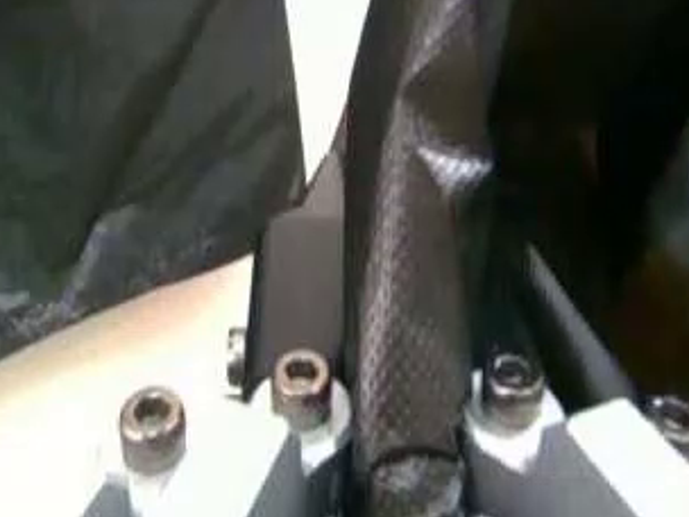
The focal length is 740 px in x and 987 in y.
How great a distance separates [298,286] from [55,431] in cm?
33.7

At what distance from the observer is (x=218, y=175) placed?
0.41 m

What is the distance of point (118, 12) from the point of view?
0.36 m

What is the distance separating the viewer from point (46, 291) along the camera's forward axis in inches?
14.54

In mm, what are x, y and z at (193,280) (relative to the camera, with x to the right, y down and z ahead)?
(-88, 9, 428)

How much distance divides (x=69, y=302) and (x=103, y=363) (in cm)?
4.3

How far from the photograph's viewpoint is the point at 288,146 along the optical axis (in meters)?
0.42

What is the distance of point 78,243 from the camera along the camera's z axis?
0.38 meters

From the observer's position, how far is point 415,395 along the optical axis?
92 millimetres

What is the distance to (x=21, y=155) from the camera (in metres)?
0.35

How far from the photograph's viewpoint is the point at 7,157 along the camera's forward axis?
345 millimetres

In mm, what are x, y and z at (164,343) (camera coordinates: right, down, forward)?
(-106, 37, 430)

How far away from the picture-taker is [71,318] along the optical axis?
14.89 inches

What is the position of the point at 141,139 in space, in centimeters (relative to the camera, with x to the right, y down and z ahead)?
(-10.7, -4.7, 38.1)
